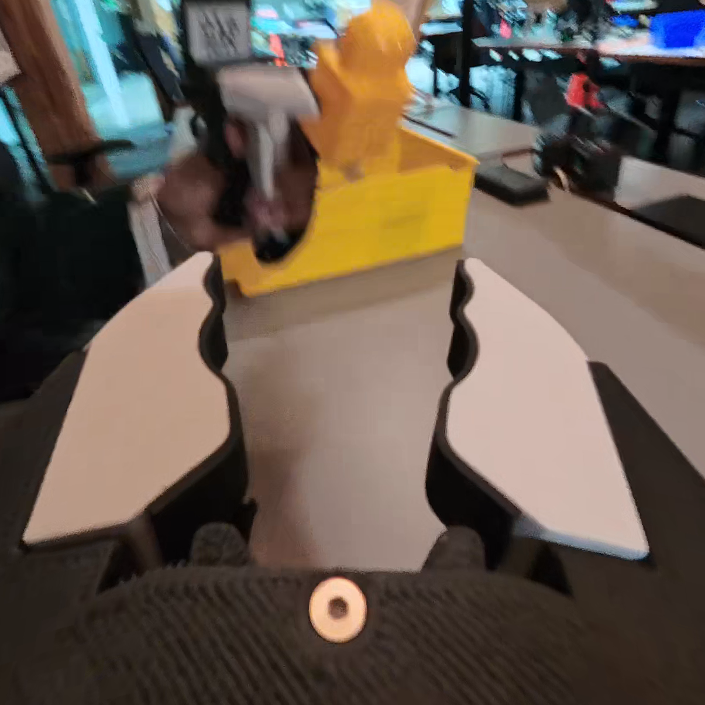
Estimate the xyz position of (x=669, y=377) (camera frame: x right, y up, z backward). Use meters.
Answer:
(0.230, -0.013, -0.357)

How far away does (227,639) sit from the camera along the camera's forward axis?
53mm

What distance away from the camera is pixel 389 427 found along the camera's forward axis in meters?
0.344

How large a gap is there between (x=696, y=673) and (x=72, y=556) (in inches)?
2.83

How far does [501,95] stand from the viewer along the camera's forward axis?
13.947ft

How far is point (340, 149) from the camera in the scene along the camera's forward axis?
184mm

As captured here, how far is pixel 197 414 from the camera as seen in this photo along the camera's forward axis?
8.0 cm

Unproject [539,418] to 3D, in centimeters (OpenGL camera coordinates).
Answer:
(3.1, -1.0, -8.2)

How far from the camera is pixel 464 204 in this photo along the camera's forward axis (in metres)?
0.514

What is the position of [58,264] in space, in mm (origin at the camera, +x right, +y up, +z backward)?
(-231, 73, -355)

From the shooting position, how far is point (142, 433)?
0.250 feet

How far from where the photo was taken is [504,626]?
55mm

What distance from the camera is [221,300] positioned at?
0.385ft
